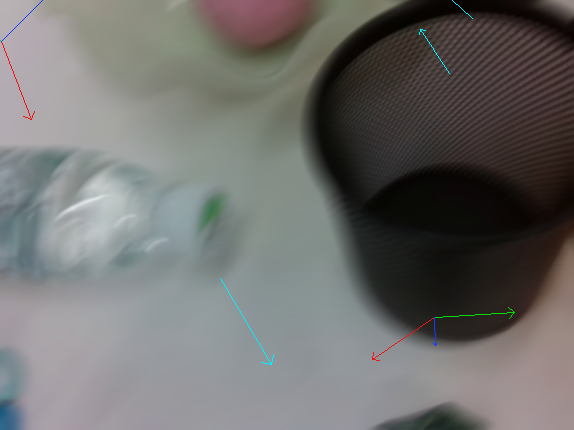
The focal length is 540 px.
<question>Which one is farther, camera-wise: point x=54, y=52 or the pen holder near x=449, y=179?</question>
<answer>point x=54, y=52</answer>
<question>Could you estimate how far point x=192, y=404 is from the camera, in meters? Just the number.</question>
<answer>0.235</answer>
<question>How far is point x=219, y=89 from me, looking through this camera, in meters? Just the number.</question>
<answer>0.313</answer>
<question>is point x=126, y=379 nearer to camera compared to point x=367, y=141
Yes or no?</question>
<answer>no</answer>
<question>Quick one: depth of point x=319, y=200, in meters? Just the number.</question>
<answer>0.267</answer>
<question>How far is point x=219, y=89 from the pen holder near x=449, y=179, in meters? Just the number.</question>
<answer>0.143</answer>
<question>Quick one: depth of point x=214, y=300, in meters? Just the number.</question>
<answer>0.255</answer>
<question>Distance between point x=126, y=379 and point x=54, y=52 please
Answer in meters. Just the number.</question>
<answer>0.232</answer>
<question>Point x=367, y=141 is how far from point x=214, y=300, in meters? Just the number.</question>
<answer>0.104</answer>
